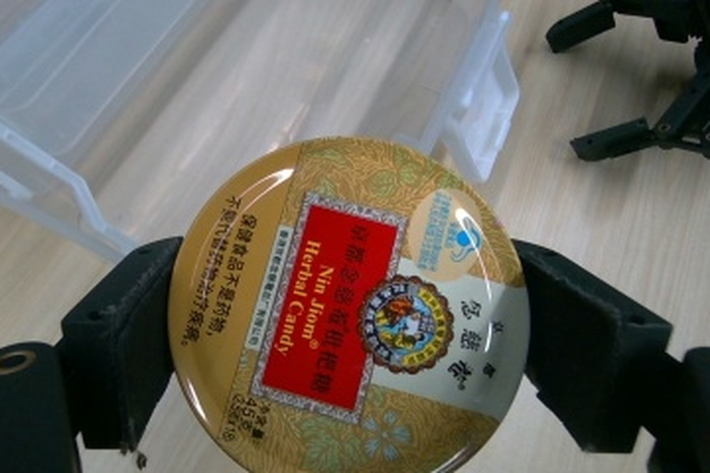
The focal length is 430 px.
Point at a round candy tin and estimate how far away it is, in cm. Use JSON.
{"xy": [350, 302], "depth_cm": 7.8}
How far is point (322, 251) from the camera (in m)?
0.079
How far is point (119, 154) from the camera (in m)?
0.291
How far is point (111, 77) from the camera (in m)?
0.314
